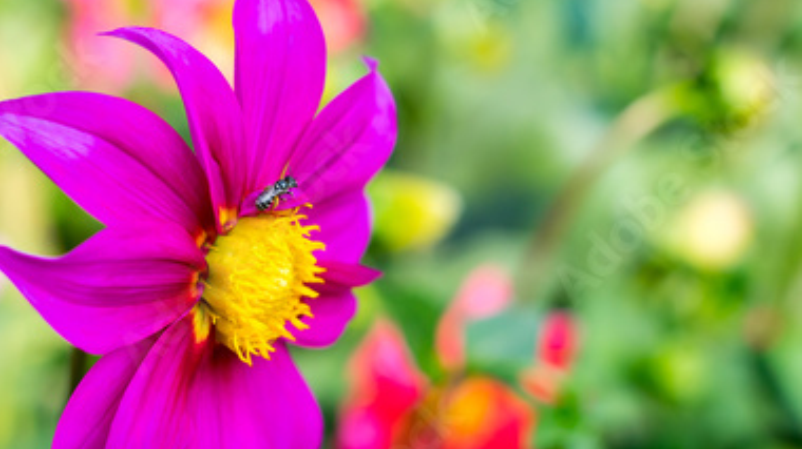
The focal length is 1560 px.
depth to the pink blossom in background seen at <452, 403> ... 482 mm
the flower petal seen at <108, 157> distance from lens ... 274 mm
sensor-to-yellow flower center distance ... 304 mm
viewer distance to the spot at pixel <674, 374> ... 467 mm
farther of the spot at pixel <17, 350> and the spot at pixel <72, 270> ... the spot at pixel <17, 350>
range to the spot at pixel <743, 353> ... 522 mm
